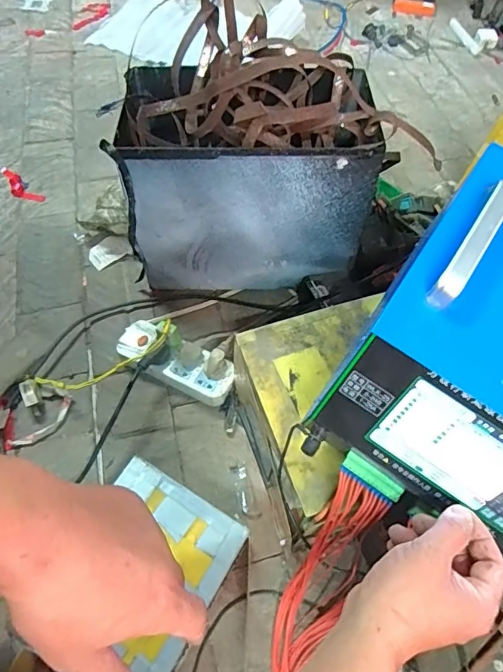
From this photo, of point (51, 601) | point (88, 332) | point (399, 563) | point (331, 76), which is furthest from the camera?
point (88, 332)

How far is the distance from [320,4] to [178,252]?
3.552 feet

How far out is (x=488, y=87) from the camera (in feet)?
4.014

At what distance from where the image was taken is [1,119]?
1.080 meters

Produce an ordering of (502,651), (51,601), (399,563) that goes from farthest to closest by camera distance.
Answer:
(502,651)
(399,563)
(51,601)

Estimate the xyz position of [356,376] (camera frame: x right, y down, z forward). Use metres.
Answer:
(0.092, 0.035, 0.411)

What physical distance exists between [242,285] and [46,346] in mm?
343

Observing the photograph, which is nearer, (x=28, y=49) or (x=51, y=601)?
(x=51, y=601)

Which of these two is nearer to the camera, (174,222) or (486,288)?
(486,288)

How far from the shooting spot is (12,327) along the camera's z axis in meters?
0.804

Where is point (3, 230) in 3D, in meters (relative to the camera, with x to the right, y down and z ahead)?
(-0.488, -0.208, 0.922)

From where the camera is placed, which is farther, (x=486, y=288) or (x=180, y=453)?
(x=180, y=453)

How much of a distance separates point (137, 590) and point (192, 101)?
60.3 cm

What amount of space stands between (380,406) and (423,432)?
0.140ft

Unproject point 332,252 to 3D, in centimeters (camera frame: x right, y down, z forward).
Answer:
(13.1, -13.6, 75.8)

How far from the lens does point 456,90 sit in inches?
47.59

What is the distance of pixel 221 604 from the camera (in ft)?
1.943

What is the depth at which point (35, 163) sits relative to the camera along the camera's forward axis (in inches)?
40.32

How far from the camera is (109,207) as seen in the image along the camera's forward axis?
0.861 metres

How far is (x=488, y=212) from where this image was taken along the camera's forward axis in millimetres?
386

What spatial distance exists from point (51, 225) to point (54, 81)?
1.580ft

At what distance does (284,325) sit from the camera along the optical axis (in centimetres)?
61.6

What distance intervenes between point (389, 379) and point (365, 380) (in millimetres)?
20
